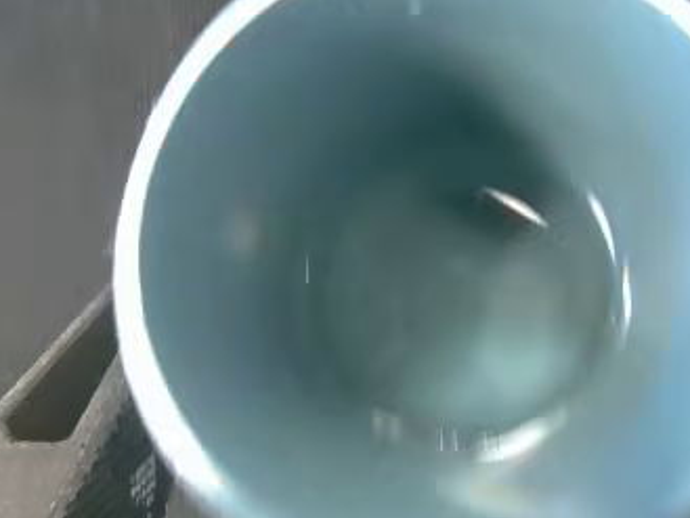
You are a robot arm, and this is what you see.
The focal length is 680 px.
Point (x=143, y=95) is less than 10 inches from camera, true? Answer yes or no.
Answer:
yes
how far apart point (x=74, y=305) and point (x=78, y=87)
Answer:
2.2 inches
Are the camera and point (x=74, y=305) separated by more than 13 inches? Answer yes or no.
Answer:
no
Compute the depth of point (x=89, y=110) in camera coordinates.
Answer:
7.3 inches
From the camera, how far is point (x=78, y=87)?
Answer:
7.4 inches
